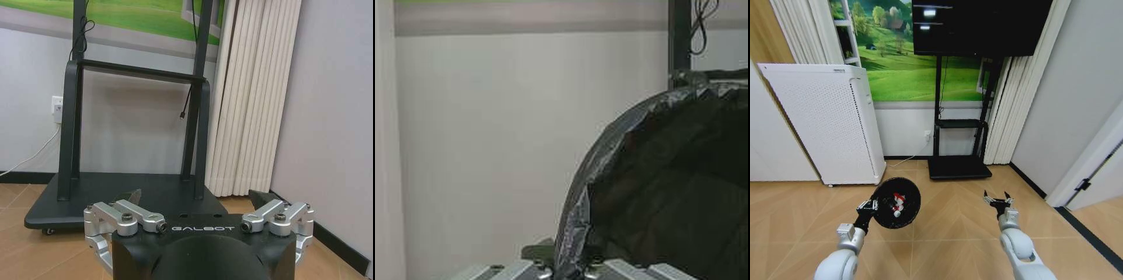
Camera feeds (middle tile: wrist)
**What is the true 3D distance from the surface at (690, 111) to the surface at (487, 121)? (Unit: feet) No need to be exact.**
around 3ft

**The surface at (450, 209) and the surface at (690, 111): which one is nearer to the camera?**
the surface at (690, 111)

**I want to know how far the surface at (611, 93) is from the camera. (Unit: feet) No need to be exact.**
around 4ft

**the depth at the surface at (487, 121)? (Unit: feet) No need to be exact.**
around 4ft

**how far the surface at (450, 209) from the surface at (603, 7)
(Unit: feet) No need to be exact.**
around 2ft

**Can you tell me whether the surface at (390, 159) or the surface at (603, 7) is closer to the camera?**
the surface at (390, 159)

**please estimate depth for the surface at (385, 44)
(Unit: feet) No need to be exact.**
around 3ft

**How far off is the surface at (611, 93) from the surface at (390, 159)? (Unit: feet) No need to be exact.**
around 2ft

